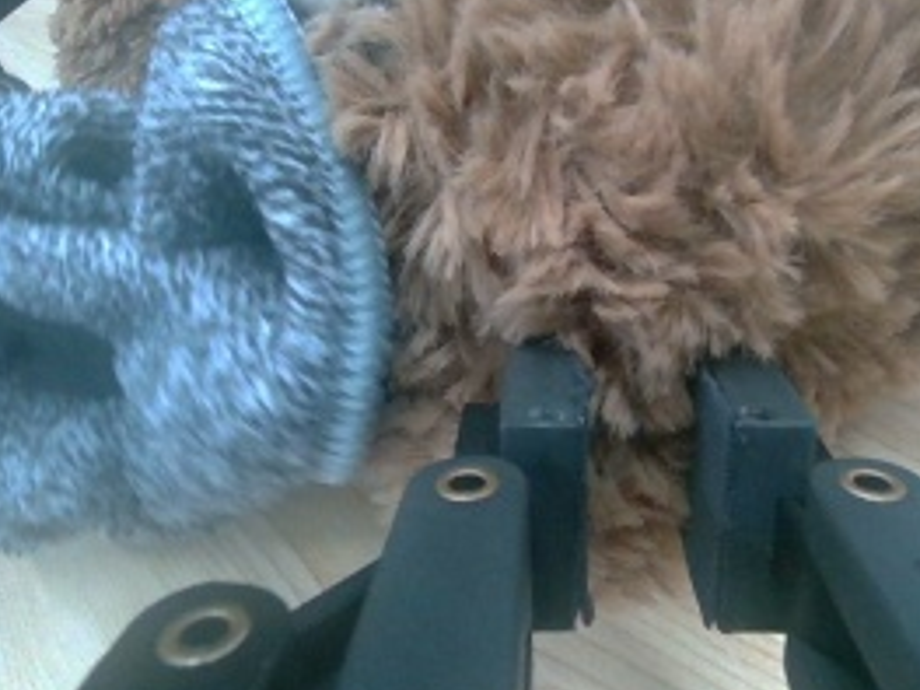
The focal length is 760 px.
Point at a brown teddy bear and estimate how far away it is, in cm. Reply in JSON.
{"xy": [722, 120], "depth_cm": 8.0}
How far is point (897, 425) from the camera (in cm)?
14.3
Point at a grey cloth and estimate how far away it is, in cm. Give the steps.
Position in the image: (159, 215)
Edge pixels: (33, 96), (216, 521)
Apparent span = √((216 - 33)² + (521 - 96)²) = 463 px
True span ≈ 7.1 cm
Depth = focal length × true span / apparent span = 760 × 7.1 / 463 = 11.7 cm
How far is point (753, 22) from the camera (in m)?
0.078
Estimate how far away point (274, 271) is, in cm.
11.1
